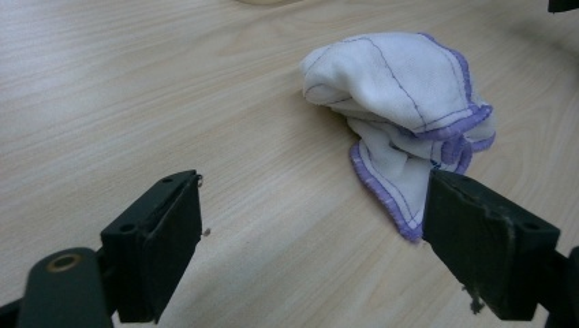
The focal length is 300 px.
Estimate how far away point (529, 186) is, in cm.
19.3
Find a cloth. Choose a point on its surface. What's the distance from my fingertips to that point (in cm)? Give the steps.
Where the fingertips would meet: at (314, 183), depth ≈ 11.4 cm
Cloth: at (391, 78), depth ≈ 15.0 cm
Ahead = object depth - fingertip depth = 15.0 - 11.4 = 3.6 cm
Right of the fingertips ≈ 4.2 cm
Down from the fingertips ≈ -5.1 cm
Straight-line distance = sqrt(ahead^2 + right^2 + down^2) = sqrt(3.6^2 + 4.2^2 + (-5.1)^2) = 7.5 cm
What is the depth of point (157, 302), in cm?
6.8
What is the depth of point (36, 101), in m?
0.152
